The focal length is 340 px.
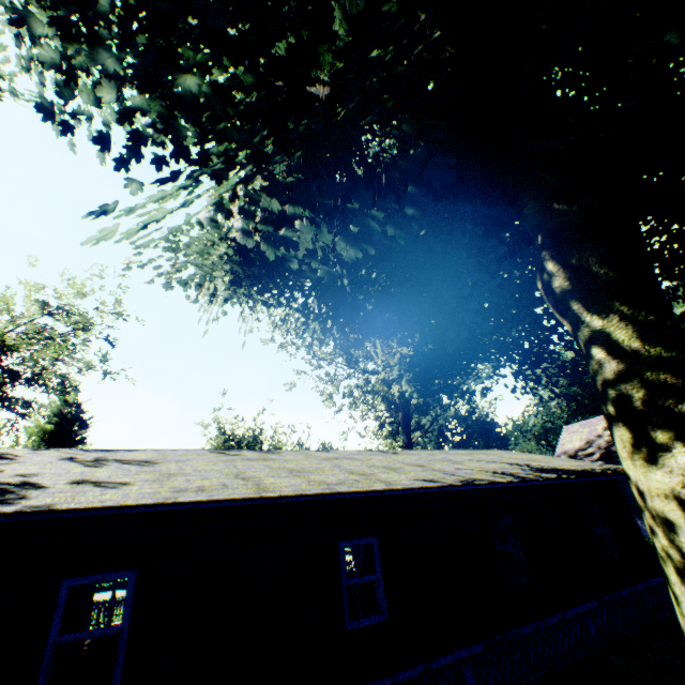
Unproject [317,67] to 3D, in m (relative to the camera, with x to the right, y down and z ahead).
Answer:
(-0.23, -2.50, 3.11)

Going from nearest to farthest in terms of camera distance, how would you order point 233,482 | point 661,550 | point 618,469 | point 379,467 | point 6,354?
point 661,550 → point 233,482 → point 379,467 → point 618,469 → point 6,354

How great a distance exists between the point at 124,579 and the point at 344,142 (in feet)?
194

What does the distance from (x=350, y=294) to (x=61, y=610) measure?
1042cm

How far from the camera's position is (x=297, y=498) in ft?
21.6

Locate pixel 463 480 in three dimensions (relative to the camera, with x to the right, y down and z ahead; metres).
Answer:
(3.21, 3.64, 9.05)

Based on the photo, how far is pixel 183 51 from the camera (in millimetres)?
3176

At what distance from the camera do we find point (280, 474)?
832cm

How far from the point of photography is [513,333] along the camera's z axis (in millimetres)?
20031

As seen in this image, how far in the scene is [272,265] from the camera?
973cm

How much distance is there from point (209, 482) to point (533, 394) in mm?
9932

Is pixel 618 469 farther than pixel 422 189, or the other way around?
pixel 618 469

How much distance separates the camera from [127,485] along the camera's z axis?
641cm

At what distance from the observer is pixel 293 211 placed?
8.57m

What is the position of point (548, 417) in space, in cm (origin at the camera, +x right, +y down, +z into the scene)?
(4271, 1564, 7100)

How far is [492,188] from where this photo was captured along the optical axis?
702 cm

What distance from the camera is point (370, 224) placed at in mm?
6609

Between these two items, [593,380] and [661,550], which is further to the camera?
[593,380]

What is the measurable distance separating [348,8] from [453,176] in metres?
2.87

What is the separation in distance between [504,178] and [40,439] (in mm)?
33486

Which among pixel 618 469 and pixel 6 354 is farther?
pixel 6 354

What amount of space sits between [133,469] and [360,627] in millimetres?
6075

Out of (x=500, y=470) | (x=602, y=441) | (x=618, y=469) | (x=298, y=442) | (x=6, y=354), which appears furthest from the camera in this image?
(x=298, y=442)
